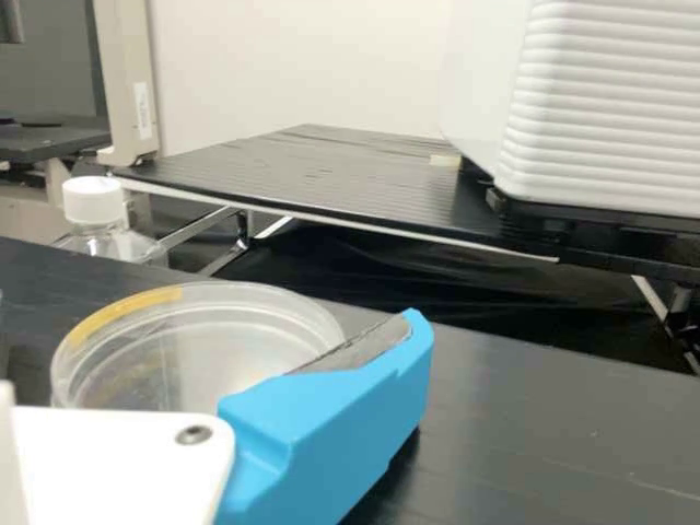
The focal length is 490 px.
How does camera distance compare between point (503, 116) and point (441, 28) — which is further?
point (441, 28)

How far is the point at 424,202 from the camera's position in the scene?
44.5 centimetres

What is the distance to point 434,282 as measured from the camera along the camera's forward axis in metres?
0.707

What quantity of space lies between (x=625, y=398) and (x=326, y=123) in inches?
40.72

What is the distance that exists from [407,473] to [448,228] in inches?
10.14

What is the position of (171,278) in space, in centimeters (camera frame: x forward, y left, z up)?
(25.1, 9.1, -0.9)

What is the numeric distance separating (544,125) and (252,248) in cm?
55.3

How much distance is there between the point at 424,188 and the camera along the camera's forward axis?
19.69 inches

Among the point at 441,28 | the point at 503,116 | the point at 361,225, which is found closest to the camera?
the point at 503,116

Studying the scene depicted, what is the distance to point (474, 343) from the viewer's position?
0.212m

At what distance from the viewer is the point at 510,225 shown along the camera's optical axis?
39.3cm

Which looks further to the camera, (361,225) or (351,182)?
(351,182)

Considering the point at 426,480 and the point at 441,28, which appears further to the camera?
the point at 441,28

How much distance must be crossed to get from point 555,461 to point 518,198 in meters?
0.185

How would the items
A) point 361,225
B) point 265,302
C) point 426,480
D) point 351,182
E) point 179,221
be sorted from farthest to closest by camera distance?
point 179,221 > point 351,182 > point 361,225 > point 265,302 > point 426,480

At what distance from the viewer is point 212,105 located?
1.191 metres

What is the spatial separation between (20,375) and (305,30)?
1049mm

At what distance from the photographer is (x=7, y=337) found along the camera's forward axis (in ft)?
0.627

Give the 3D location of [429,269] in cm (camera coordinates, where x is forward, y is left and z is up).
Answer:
(74.7, -12.1, -1.2)

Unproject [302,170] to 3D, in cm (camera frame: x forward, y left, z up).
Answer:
(53.5, 5.1, 9.9)

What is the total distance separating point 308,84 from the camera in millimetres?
1110

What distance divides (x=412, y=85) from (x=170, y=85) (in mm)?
591

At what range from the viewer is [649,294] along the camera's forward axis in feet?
2.299
